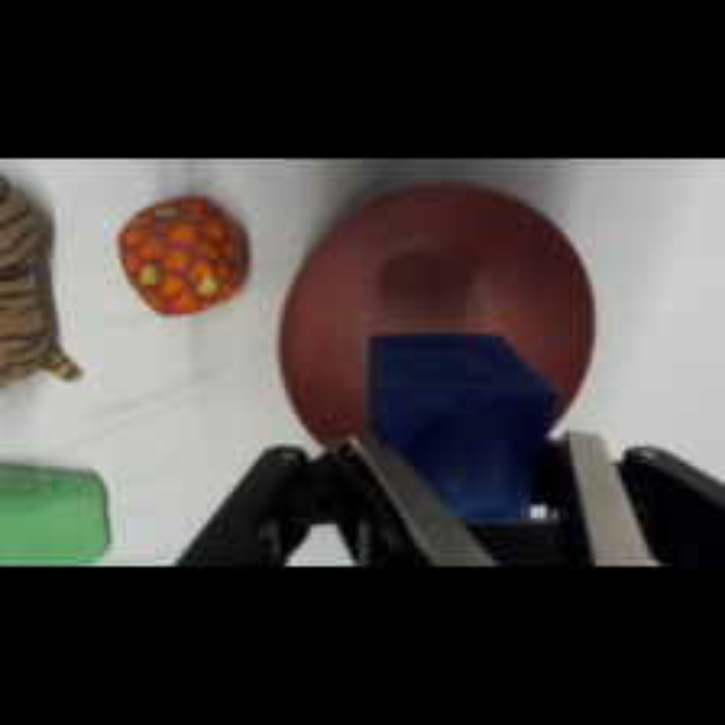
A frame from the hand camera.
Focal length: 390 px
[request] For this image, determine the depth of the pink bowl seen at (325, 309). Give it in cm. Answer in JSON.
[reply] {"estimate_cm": 25.0}
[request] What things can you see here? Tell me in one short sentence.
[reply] I can see a reddish bowl, a dark blue block, an orange patterned beanbag-like object, part of a tiger-striped toy, a green object and a gripper.
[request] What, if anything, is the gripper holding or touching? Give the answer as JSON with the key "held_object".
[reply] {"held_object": "dark blue block"}
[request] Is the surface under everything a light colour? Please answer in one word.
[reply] Yes
